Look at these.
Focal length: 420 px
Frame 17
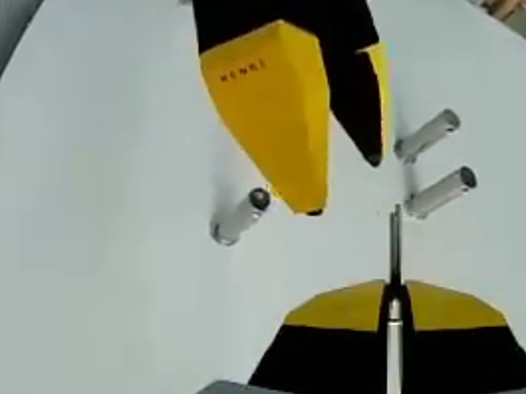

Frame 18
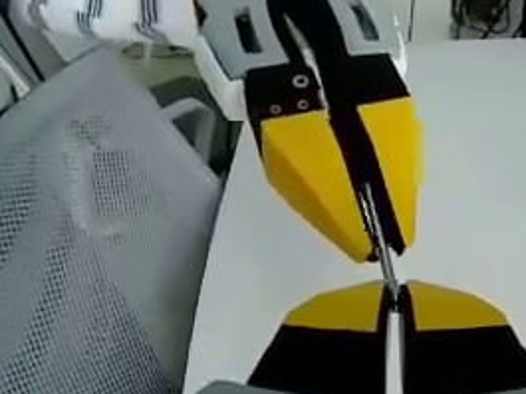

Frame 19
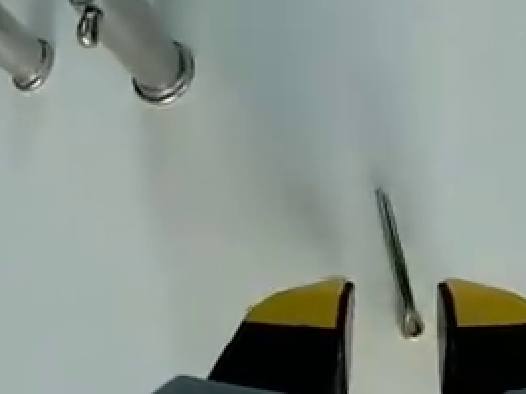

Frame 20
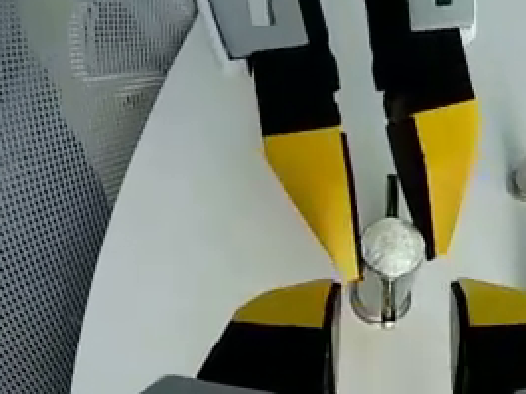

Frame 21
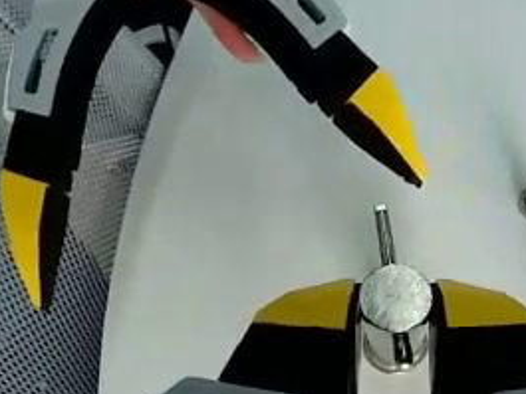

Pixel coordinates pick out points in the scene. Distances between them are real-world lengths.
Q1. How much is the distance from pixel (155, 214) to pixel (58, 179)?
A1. approx. 3.5 inches

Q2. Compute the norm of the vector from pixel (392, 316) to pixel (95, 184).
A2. approx. 8.1 inches

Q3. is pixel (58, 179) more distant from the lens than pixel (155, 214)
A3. no

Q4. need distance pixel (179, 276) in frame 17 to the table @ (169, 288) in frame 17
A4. approx. 0.4 inches

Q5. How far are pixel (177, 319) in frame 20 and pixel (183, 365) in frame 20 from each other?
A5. approx. 0.8 inches

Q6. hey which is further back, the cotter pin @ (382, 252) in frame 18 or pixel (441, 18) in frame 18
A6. pixel (441, 18) in frame 18

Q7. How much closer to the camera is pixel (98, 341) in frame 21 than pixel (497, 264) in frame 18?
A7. 1.4 inches

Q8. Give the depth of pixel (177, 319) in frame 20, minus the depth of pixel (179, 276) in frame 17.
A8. -2.5 inches

